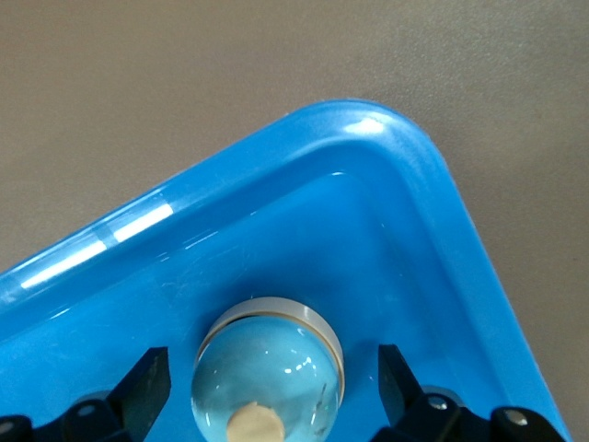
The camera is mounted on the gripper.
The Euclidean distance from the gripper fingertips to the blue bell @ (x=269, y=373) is 0.04 meters.
